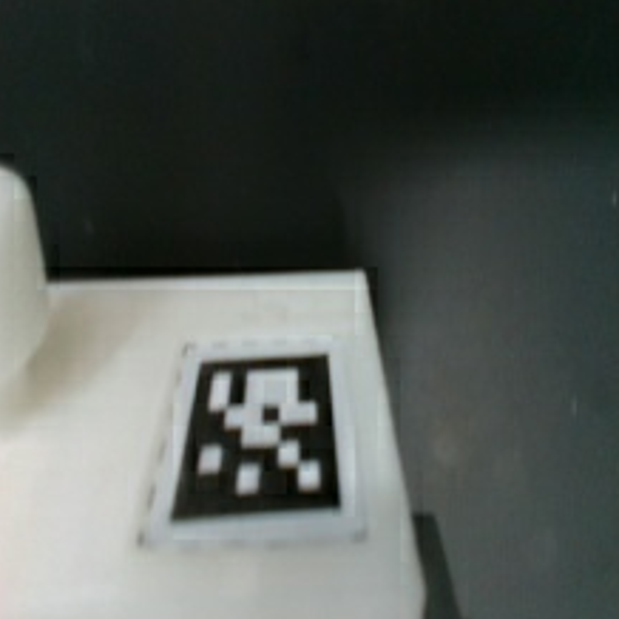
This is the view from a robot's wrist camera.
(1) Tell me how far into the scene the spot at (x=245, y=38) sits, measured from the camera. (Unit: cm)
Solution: Roughly 8.0 cm from the viewpoint.
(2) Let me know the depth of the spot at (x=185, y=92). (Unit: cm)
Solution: 8.2 cm.
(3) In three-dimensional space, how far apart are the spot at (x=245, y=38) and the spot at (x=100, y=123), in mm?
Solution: 28 mm or so.
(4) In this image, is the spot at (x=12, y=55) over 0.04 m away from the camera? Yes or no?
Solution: Yes.
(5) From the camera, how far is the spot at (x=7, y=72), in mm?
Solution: 80 mm or so.
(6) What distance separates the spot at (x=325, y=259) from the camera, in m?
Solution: It's roughly 0.091 m from the lens.
